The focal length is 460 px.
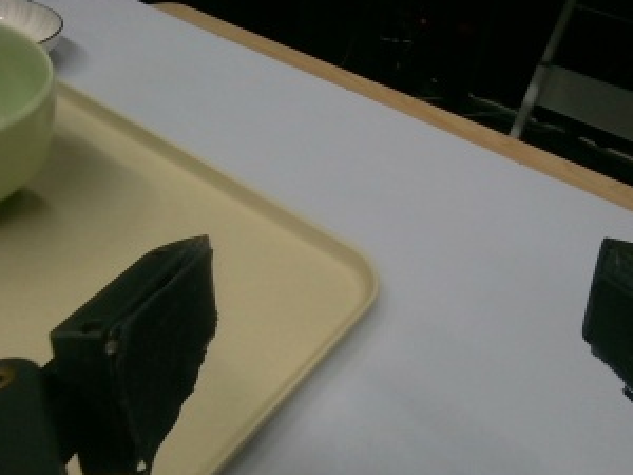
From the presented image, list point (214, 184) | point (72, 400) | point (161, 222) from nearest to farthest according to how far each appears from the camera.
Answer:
1. point (72, 400)
2. point (161, 222)
3. point (214, 184)

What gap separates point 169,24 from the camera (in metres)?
0.593

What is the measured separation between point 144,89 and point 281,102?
12.6 centimetres

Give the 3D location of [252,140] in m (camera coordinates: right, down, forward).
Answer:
(-0.053, -0.081, 0.390)

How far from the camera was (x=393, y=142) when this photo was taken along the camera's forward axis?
41.7cm

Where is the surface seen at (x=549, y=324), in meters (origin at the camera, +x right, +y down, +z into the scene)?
(0.139, 0.052, 0.262)

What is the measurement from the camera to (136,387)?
6.6 centimetres

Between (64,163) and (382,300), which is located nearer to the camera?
(382,300)

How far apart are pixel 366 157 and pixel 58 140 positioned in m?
0.234

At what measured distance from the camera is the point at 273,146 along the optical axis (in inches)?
15.19

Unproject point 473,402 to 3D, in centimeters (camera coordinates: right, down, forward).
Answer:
(7.7, 8.0, 21.7)

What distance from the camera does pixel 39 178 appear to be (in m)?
0.311

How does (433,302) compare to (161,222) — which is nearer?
(433,302)

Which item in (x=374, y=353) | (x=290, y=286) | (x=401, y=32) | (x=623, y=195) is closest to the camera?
(x=374, y=353)

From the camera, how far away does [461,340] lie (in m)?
0.246

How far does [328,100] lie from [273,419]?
35.2 cm

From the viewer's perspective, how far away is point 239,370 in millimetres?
217

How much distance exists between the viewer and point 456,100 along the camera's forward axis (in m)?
1.645

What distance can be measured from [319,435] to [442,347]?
0.084 metres

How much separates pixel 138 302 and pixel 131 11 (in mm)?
654

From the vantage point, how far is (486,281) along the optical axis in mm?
286

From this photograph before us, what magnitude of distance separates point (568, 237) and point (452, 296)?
5.14 inches

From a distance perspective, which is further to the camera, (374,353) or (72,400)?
(374,353)
